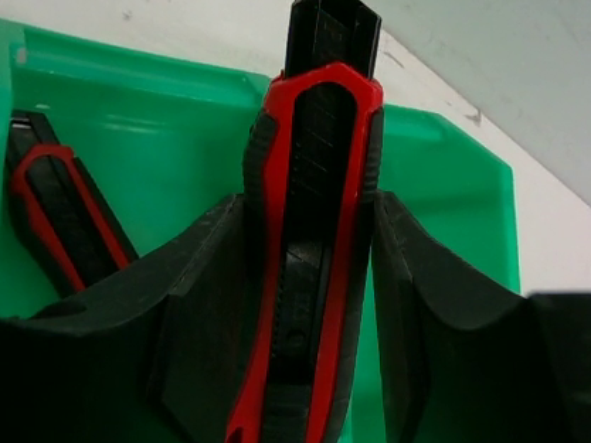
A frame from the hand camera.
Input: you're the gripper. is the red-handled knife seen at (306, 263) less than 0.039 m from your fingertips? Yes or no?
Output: Yes.
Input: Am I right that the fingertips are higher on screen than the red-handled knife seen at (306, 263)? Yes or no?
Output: Yes.
